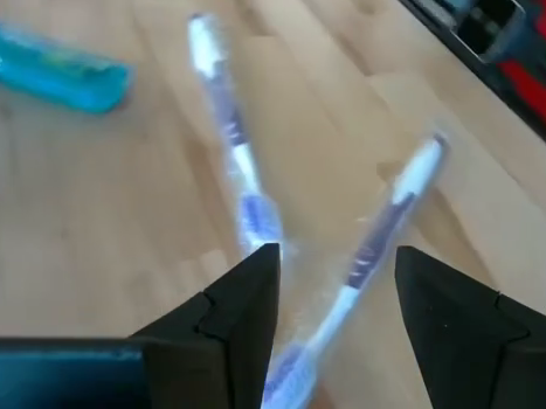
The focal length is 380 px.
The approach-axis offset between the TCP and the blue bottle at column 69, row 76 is 4.0 inches.
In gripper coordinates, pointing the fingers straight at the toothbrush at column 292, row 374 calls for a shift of 0.6 inches to the left and 1.9 inches down.
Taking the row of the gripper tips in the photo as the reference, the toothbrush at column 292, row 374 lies below it.
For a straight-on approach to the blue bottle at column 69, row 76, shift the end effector 5.0 inches to the left and 2.0 inches up.
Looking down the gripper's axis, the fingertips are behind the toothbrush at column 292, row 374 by 0.4 inches.
